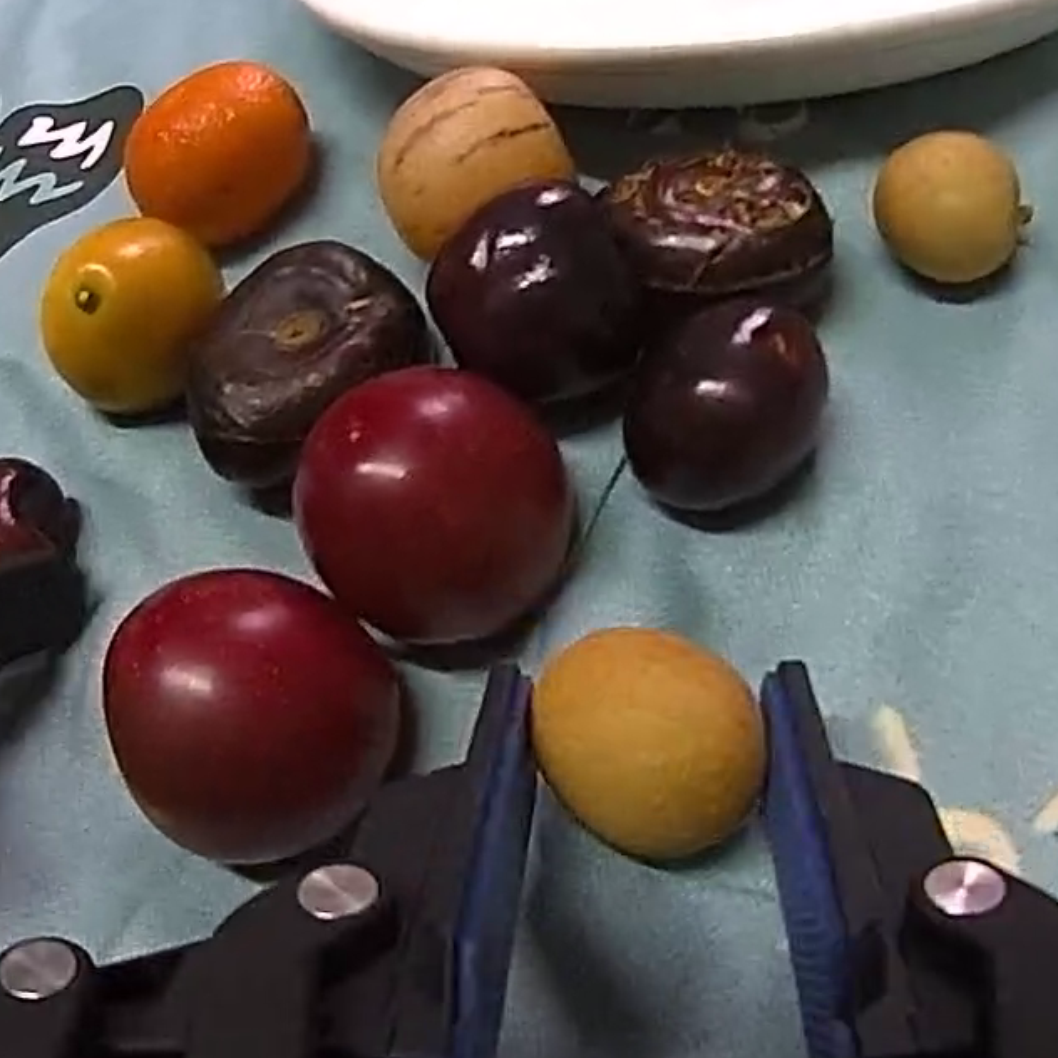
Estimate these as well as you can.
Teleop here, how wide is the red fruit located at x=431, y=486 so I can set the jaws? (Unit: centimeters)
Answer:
3.9 centimeters
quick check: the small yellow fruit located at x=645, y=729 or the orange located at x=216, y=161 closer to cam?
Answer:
the small yellow fruit
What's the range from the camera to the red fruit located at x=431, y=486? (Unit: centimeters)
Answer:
13.3 centimeters
